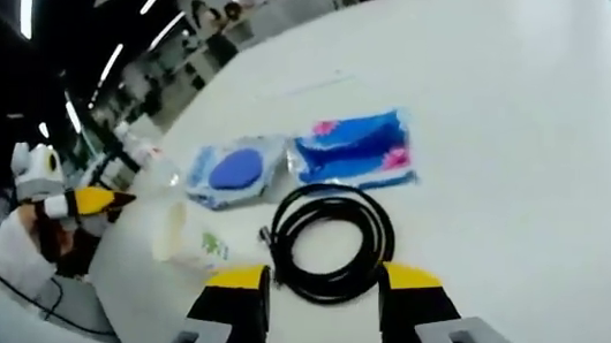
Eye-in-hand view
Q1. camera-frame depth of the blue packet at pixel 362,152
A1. 262 mm

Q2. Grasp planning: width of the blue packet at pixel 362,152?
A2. 136 mm

